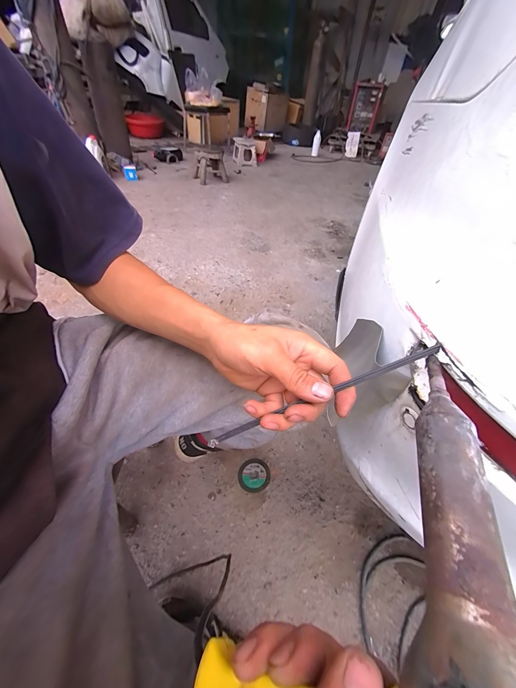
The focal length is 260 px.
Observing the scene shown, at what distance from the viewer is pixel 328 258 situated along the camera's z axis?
1.593 meters

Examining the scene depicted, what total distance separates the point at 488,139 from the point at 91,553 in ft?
1.626

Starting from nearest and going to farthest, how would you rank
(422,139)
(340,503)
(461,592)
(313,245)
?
(461,592) → (422,139) → (340,503) → (313,245)

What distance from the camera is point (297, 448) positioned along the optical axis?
74.7 cm

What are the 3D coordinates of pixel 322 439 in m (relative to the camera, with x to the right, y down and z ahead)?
(0.194, 0.289, 0.775)

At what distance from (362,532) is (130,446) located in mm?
589

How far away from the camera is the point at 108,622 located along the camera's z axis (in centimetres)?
20.6

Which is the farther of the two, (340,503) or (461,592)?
(340,503)

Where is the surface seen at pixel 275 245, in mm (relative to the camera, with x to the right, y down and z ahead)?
(111, -641, 1667)

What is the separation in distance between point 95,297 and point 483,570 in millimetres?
381

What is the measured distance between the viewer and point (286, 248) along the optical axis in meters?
1.622

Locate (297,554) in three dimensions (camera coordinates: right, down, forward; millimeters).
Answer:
(90, 481, 587)

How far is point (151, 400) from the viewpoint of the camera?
342mm

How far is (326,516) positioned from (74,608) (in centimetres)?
57.6

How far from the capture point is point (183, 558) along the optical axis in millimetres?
553

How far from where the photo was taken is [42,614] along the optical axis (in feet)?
0.647

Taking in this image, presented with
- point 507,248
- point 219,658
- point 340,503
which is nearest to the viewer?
point 219,658

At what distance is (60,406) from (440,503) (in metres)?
0.337

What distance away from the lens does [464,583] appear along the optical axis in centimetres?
10.8

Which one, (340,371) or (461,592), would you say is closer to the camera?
(461,592)

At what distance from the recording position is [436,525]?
0.127 metres

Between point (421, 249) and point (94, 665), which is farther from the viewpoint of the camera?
point (421, 249)

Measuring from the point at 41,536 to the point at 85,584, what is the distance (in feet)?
0.207
